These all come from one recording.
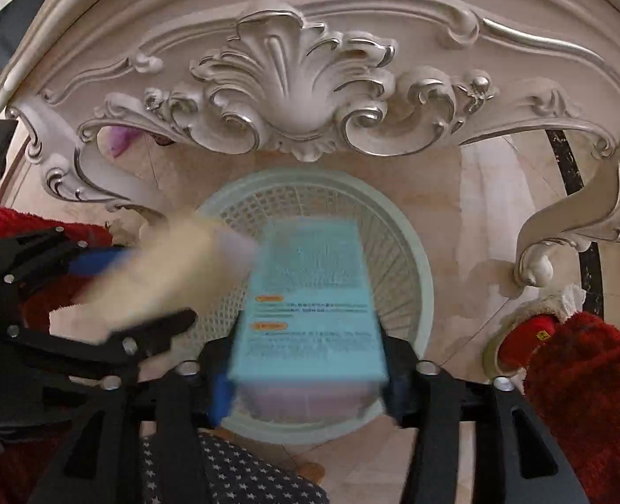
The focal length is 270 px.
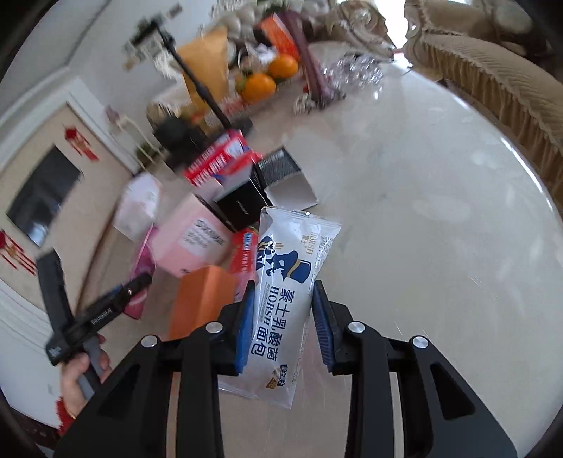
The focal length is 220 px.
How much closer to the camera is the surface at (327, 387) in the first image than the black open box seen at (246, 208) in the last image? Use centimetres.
12.7 cm
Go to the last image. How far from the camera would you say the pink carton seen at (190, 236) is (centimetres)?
19.1 cm
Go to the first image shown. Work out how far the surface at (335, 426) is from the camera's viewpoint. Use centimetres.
17.1 cm
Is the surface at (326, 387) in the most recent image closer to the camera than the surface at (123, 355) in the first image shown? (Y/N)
N
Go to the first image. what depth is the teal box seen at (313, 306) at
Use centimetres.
8.6 cm
